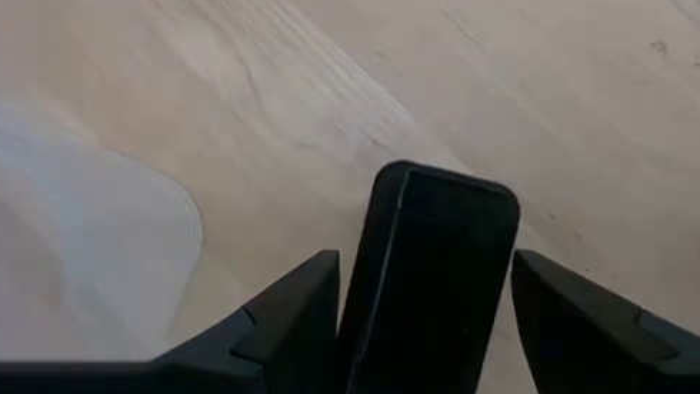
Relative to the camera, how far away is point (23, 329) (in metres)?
0.205

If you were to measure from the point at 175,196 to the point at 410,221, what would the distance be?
124mm

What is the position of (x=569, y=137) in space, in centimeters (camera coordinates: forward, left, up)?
(16.5, -8.1, 2.2)

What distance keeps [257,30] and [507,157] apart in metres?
0.109

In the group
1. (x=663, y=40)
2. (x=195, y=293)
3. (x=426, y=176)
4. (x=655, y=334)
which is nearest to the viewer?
(x=655, y=334)

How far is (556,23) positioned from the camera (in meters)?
0.165

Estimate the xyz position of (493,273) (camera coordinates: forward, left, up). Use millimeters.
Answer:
(100, -31, -17)

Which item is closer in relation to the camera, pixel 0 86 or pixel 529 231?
pixel 529 231

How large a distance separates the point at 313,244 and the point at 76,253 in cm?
10.1

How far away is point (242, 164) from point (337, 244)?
4.9 centimetres

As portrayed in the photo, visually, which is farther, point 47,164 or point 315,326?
point 47,164

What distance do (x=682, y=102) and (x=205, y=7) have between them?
0.185 m

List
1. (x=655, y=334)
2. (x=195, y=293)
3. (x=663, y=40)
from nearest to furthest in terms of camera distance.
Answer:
(x=655, y=334), (x=663, y=40), (x=195, y=293)

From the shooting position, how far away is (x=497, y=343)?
0.563 feet

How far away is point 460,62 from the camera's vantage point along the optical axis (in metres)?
0.172

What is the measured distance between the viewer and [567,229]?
0.546 feet

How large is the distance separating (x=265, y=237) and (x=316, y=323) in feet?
0.344

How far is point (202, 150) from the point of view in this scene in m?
0.190

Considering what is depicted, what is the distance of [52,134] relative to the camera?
20.2 centimetres

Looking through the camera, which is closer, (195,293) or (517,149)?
(517,149)

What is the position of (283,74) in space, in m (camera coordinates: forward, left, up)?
(0.184, 0.026, 0.048)

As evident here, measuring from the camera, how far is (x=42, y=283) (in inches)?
8.02

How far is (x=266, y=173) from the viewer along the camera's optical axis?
0.610 feet
